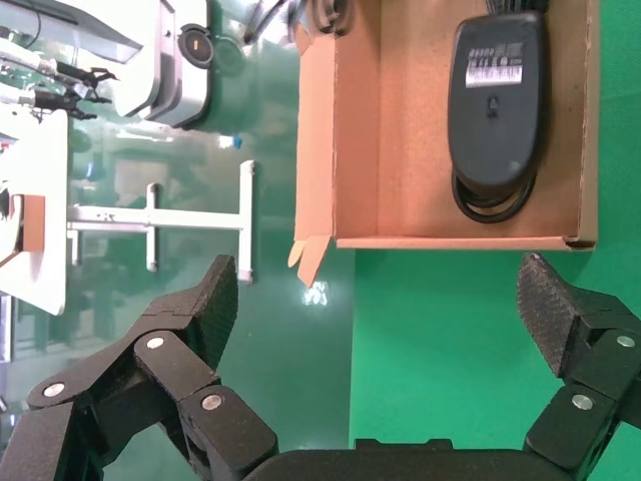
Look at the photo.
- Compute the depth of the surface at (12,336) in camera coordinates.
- 5.01 metres
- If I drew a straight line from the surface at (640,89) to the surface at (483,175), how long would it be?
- 0.10 metres
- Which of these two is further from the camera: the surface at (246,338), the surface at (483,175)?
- The surface at (246,338)
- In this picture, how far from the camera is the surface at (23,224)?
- 1.47 metres
